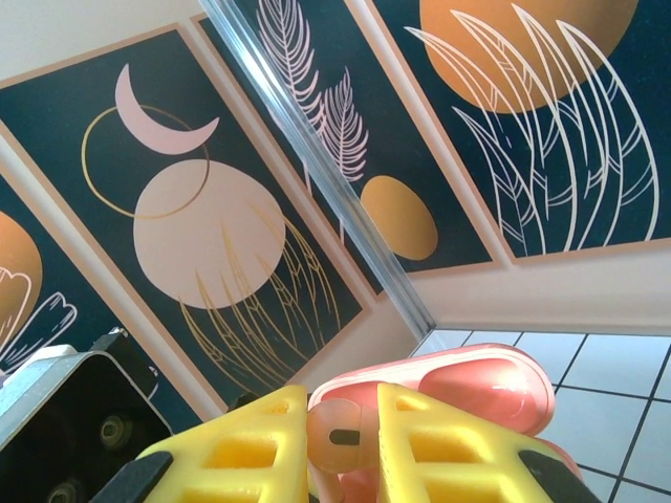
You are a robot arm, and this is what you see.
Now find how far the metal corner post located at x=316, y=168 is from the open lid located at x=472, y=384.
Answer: 73.9 cm.
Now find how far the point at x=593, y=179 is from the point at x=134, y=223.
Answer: 63.5 cm.
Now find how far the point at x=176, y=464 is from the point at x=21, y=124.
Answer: 70.1 cm.
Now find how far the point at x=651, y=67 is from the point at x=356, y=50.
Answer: 36.8 cm.
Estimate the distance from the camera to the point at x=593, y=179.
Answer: 48.0 cm.
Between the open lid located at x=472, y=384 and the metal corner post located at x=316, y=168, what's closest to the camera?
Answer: The open lid.
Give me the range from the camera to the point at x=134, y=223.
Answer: 64.0 cm.
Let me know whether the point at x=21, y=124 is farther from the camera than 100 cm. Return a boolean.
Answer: False
